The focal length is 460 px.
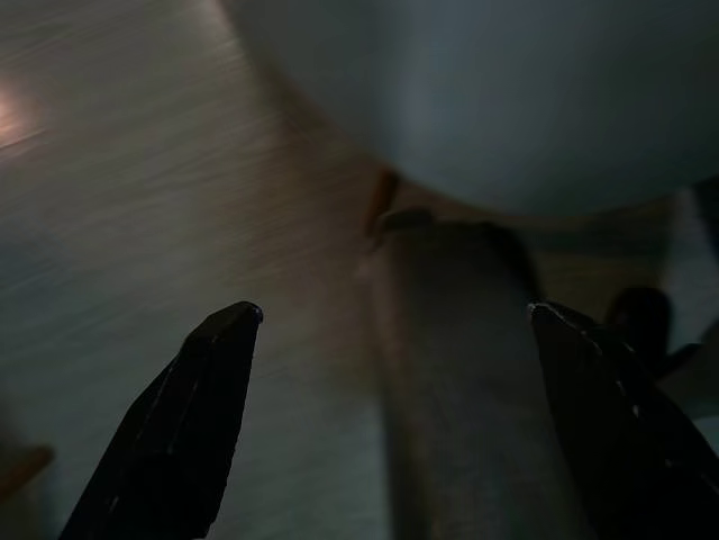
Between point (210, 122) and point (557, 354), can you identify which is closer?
point (557, 354)

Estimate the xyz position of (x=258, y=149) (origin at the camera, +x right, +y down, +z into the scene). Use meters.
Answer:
(-0.117, -0.132, 0.509)

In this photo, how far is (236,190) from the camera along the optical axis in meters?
0.51

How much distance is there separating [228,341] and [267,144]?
45.4 cm

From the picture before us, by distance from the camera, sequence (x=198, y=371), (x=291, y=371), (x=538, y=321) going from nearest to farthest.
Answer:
(x=198, y=371) → (x=538, y=321) → (x=291, y=371)

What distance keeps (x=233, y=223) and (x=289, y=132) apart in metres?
0.12

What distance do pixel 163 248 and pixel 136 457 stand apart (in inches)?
18.93

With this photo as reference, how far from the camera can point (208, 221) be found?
19.84 inches

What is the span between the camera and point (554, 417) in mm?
100

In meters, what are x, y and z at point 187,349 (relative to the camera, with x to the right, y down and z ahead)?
(-0.031, 0.014, 0.081)

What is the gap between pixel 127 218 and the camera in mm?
503

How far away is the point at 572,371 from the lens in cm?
9.0

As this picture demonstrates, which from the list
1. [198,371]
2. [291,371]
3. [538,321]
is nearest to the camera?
[198,371]

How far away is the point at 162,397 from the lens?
0.238 feet

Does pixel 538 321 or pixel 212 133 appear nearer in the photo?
pixel 538 321

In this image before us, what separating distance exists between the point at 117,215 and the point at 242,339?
0.48 metres

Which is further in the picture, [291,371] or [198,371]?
[291,371]

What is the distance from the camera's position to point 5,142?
1.661 feet

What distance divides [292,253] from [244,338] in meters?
0.41

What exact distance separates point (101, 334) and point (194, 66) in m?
0.32

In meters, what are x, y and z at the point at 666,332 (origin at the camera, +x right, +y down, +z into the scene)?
(0.340, 0.072, 0.512)

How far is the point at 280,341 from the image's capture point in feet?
1.63

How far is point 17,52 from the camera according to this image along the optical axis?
0.52 m
